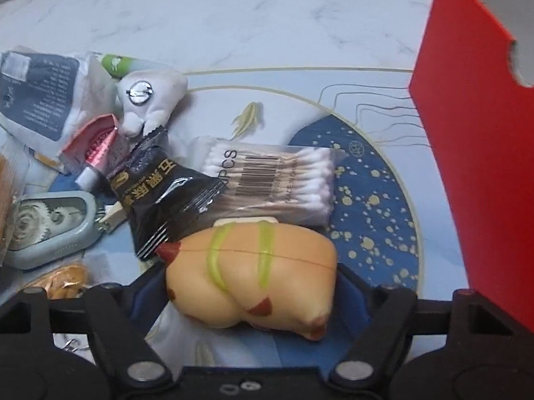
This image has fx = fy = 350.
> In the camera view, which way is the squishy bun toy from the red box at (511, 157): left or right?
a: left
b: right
a
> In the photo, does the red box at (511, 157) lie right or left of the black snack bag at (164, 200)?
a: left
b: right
b
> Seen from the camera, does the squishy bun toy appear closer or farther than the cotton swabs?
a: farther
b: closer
b
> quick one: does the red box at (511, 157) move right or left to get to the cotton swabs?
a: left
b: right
a
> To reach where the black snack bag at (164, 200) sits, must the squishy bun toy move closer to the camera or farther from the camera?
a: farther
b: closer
a
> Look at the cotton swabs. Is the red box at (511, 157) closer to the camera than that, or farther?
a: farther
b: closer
b
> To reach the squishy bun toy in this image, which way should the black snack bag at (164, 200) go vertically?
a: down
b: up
a
